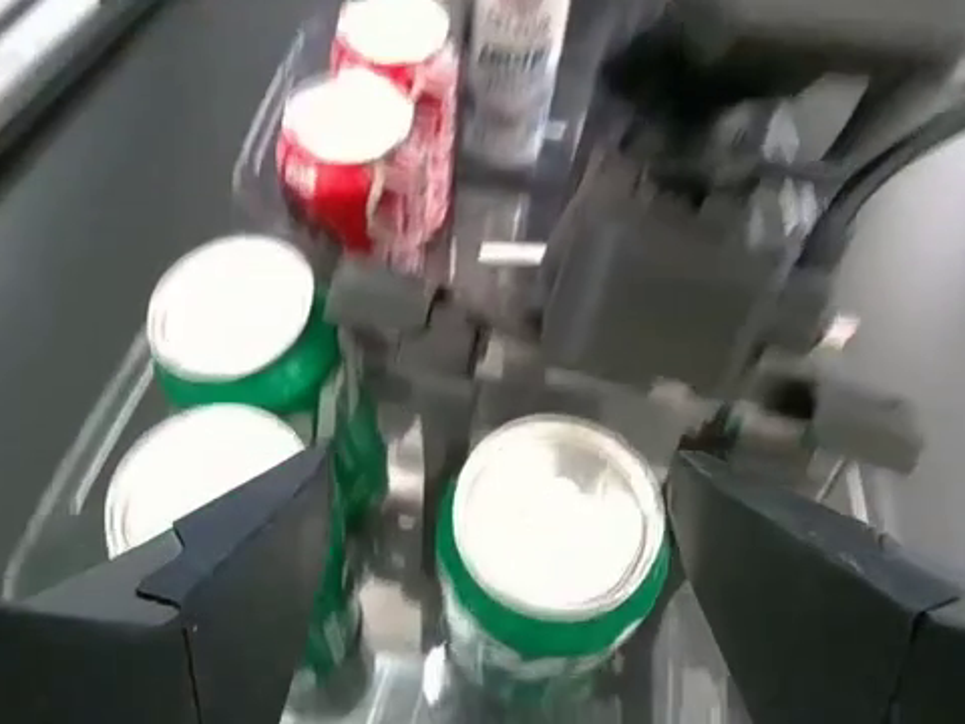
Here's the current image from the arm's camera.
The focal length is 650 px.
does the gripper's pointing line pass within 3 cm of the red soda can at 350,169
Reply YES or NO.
NO
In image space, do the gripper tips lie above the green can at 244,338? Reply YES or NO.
NO
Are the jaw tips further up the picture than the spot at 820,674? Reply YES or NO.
YES
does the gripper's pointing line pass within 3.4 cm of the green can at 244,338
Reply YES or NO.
NO
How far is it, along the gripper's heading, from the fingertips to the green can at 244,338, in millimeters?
approx. 97 mm
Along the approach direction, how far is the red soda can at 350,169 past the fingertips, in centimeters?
approx. 17.9 cm
